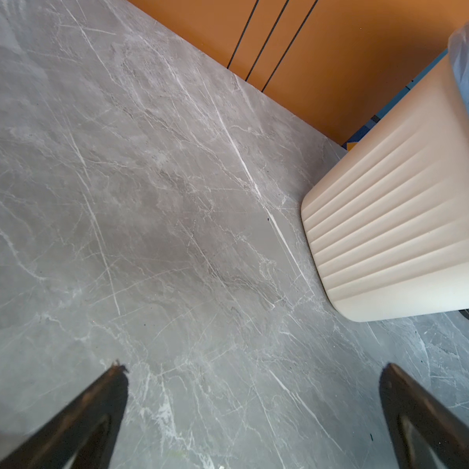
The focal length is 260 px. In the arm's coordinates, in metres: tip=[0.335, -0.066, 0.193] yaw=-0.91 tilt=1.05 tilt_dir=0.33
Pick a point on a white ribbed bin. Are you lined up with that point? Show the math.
White ribbed bin: pixel (406, 217)
Going straight down, the gripper lands at: (150, 384)
Gap right in the picture ≈ 0.187 m
Gap up in the picture ≈ 0.132 m
Picture right, in the arm's axes = (cos(yaw), sin(yaw)) = (cos(-0.91), sin(-0.91)) = (0.614, -0.790)
Picture up, in the arm's axes = (-sin(yaw), cos(yaw)) = (0.790, 0.614)
Move = gap right × picture right + gap up × picture up = 0.187 × (0.614, -0.790) + 0.132 × (0.790, 0.614) = (0.219, -0.067) m
New position = tip + move = (0.335, -0.066) + (0.219, -0.067) = (0.554, -0.133) m
Distance to move = √(0.219² + (-0.067)²) = 0.229 m
Lined up (within 0.02 m)? 0.229 ≥ 0.02, so no
